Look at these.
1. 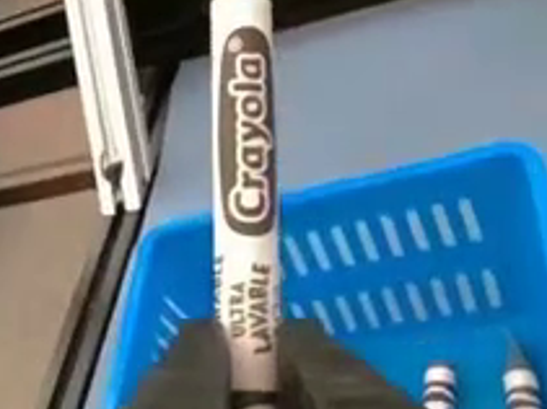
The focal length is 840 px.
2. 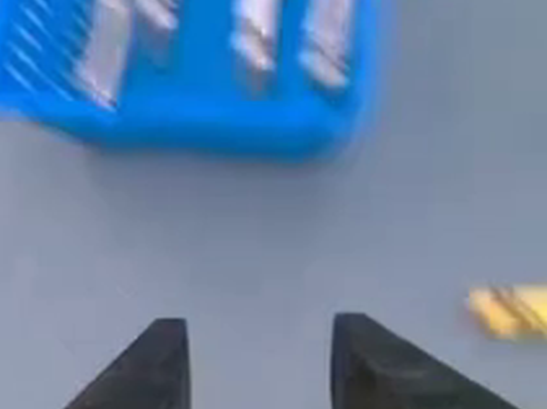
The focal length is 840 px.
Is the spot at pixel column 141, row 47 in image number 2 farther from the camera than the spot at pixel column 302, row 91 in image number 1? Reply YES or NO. NO
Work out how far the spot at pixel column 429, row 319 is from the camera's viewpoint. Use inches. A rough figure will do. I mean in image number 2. 10 inches
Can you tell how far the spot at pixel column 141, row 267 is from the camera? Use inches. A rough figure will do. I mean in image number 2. 11 inches
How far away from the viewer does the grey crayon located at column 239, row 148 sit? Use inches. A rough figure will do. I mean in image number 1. 4 inches
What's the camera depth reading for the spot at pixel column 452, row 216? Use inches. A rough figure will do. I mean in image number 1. 9 inches
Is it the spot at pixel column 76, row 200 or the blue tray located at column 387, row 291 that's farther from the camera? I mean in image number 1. The spot at pixel column 76, row 200
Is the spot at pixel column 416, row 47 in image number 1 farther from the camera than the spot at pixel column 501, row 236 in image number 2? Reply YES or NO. YES
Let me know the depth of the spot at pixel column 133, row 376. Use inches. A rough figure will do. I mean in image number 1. 9 inches
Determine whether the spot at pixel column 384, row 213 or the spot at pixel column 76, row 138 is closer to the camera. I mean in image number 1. The spot at pixel column 384, row 213
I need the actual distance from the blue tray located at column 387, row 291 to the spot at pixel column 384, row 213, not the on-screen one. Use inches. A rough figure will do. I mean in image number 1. 1 inch
